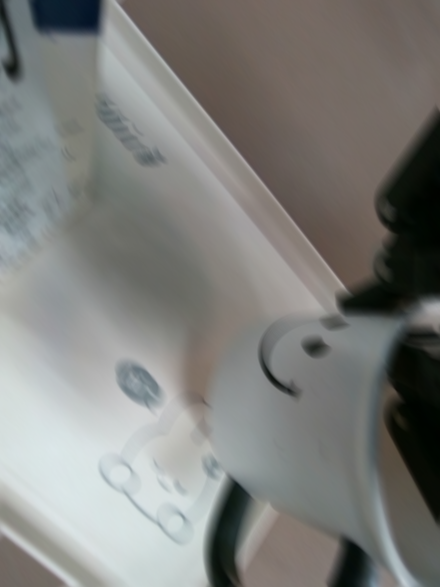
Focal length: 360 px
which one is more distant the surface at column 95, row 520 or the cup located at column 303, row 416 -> surface at column 95, row 520
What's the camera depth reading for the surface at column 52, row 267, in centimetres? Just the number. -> 17.8
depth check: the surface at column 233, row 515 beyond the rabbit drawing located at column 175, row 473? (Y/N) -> N
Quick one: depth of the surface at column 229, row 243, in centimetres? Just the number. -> 22.5
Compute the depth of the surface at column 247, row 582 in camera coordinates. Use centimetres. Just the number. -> 19.9
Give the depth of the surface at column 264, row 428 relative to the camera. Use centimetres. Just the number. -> 13.0
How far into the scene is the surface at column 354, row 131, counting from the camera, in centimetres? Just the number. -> 29.5
